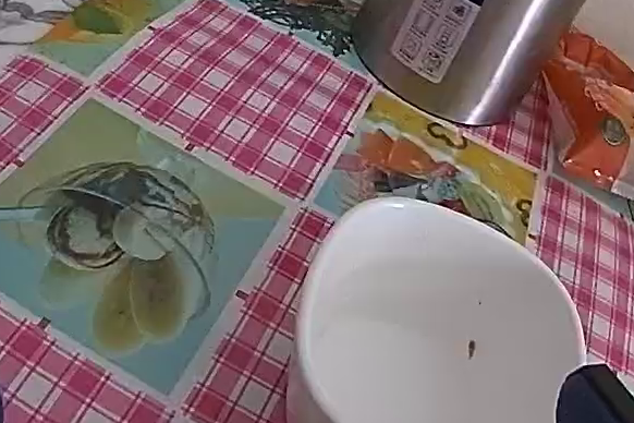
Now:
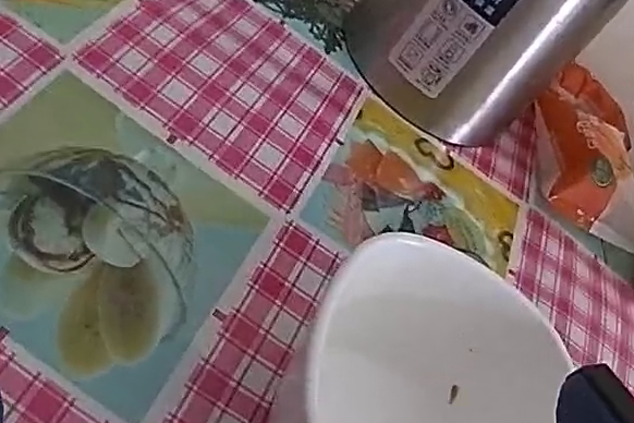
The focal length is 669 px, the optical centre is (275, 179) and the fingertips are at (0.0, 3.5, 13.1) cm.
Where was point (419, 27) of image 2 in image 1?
[414, 18]
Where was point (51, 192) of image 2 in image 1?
[83, 202]
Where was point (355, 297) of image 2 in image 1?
[349, 265]
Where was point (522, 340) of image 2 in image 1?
[528, 291]
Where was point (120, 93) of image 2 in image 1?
[140, 112]
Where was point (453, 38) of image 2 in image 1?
[445, 23]
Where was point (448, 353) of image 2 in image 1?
[456, 309]
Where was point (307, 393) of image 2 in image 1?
[303, 355]
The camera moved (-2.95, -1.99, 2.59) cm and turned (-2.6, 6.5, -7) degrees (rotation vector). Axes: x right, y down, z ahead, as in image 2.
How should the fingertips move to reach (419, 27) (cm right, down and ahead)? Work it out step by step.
Match in image 1: (414, 18)
Lens distortion: small
Without the rotation = (414, 18) rotated by (2.6, -6.5, 7) degrees = (358, 2)
Shift in x = 358 − 419 = -61 px
Pixels from centre = 358 − 275 = 83 px
Depth = (focal length × move right − pixels from centre × move ahead) ÷ shift = (669 × (-2.95) − 83 × 2.59) ÷ (-61) = (-1973.55 − 214.97) ÷ (-61) = -2188.52 ÷ (-61) = 35.9 cm
Right of the camera ≈ 8.0 cm
Down from the camera ≈ -8.4 cm
Offset = (right, down, depth) − fingertips = (8.0, -8.4, 35.9) − (0.0, 3.5, 13.1) = (8.0, -11.9, 22.8) cm
If I closed now, would that point be between the fingertips? no
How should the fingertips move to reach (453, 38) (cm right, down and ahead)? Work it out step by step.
Match in image 1: (445, 23)
Lens distortion: small
Without the rotation = (445, 23) rotated by (2.6, -6.5, 7) degrees = (387, 12)
Shift in x = 387 − 453 = -66 px
Pixels from centre = 387 − 275 = 112 px
Depth = (focal length × move right − pixels from centre × move ahead) ÷ shift = (669 × (-2.95) − 112 × 2.59) ÷ (-66) = (-1973.55 − 290.08) ÷ (-66) = -2263.63 ÷ (-66) = 34.3 cm
Right of the camera ≈ 9.5 cm
Down from the camera ≈ -7.5 cm
Offset = (right, down, depth) − fingertips = (9.5, -7.5, 34.3) − (0.0, 3.5, 13.1) = (9.5, -11.0, 21.2) cm
If I closed now, would that point be between the fingertips? no
